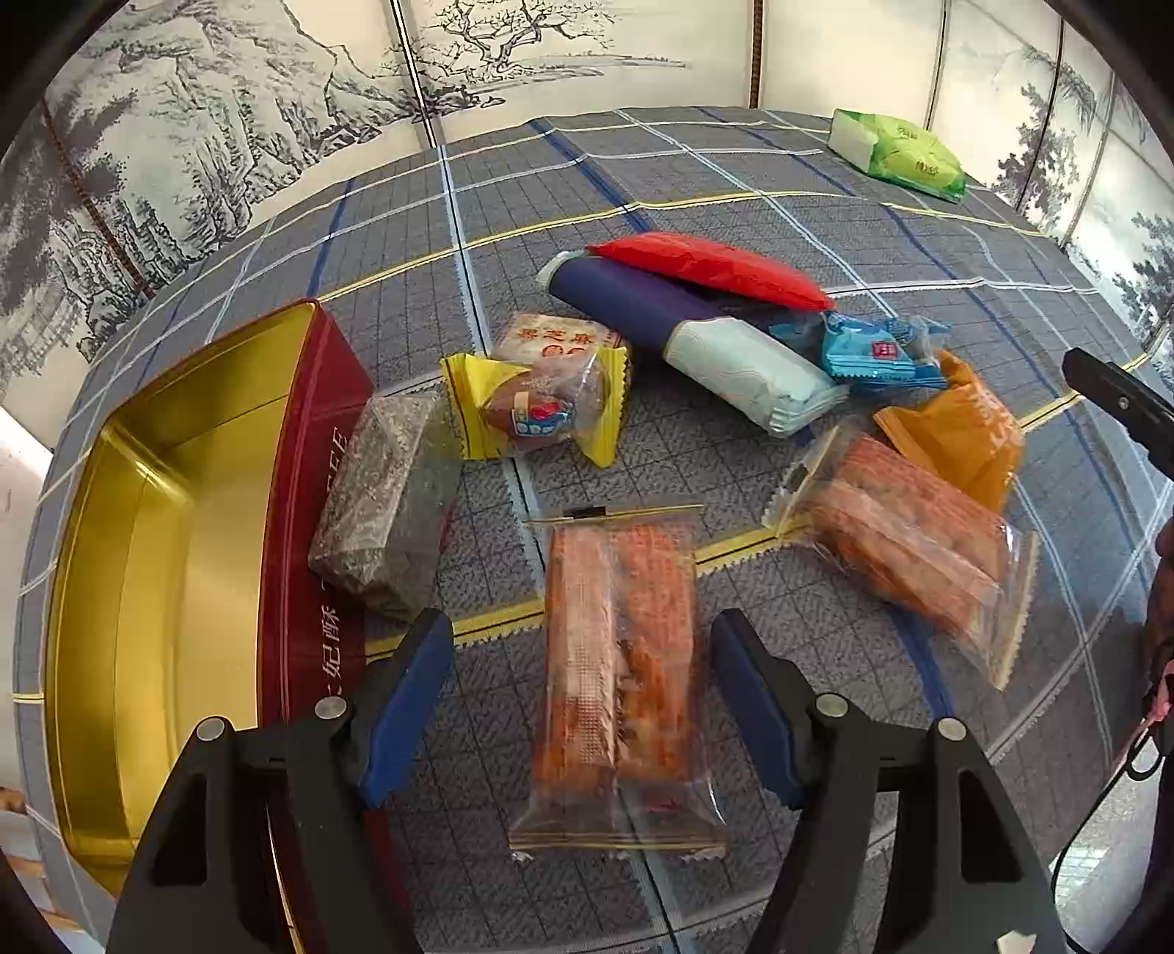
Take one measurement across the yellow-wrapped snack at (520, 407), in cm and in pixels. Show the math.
True size ≈ 5.3 cm
Opposite edges: (454, 407), (621, 407)
Size in pixels = 621 - 454 = 167 px
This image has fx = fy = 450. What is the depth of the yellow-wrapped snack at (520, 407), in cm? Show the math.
Depth = focal length * true size / size in pixels = 450 * 5.3 / 167 = 14.3 cm
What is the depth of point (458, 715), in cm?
11.9
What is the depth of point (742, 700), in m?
0.086
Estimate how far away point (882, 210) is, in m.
0.246
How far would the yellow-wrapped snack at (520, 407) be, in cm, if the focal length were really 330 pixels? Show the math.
Depth = focal length * true size / size in pixels = 330 * 5.3 / 167 = 10.5 cm
